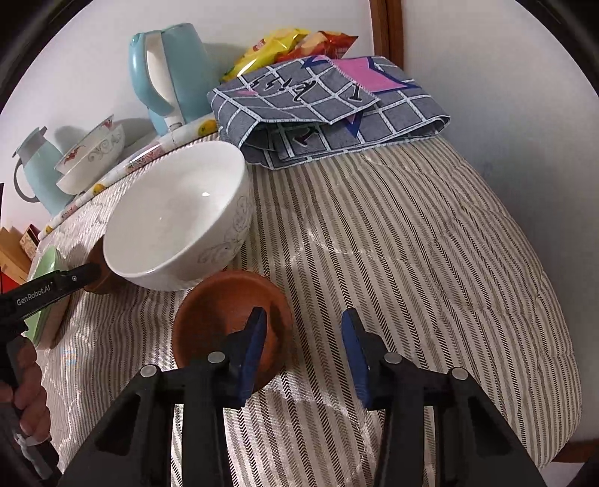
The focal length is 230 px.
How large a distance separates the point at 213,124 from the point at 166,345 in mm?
290

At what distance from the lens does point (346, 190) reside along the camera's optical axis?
0.19 m

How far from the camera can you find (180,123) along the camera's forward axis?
285mm

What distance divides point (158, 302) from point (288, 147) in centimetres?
18.6

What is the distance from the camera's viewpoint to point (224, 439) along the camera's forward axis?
4.6cm

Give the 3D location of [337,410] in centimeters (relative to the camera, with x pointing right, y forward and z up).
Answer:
(1.8, 10.5, -8.5)

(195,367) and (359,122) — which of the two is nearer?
(195,367)

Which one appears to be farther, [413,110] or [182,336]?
[413,110]

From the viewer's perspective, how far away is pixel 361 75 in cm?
21.9

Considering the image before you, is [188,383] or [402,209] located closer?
[188,383]

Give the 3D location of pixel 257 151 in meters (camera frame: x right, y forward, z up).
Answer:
(-0.047, 0.212, 0.104)

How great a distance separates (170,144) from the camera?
276mm

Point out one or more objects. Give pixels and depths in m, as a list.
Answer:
- folded checked cloth (329, 109): 0.217 m
- white bowl (176, 225): 0.170 m

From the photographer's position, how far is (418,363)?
0.11 m

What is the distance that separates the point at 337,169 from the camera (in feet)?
0.68

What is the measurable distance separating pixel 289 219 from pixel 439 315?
0.13 m

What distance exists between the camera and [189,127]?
10.68 inches
